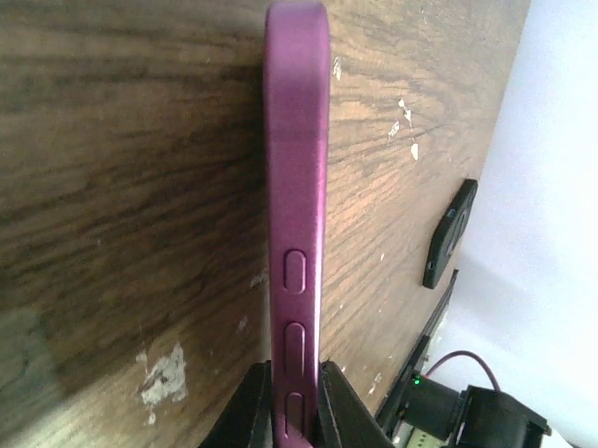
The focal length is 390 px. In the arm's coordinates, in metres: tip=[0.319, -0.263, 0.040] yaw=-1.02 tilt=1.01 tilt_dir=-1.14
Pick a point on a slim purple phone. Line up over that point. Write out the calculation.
Slim purple phone: at (297, 75)
Spot straight below the gripper: (196, 336)
Gap right in the image ≈ 0.001 m
Gap up in the image ≈ 0.070 m
Image right, in the arm's axes = (cos(yaw), sin(yaw)) = (cos(-1.02), sin(-1.02)) = (0.523, -0.852)
Image up, in the arm's axes = (-sin(yaw), cos(yaw)) = (0.852, 0.523)
Move = gap right · image right + gap up · image up = 0.001 · (0.523, -0.852) + 0.070 · (0.852, 0.523) = (0.060, 0.036) m
New position = tip + move = (0.319, -0.263) + (0.060, 0.036) = (0.379, -0.227) m
Distance to move = √(0.060² + 0.036²) = 0.070 m
Lined up before moving (within 0.02 m)? 0.070 ≥ 0.02, so no
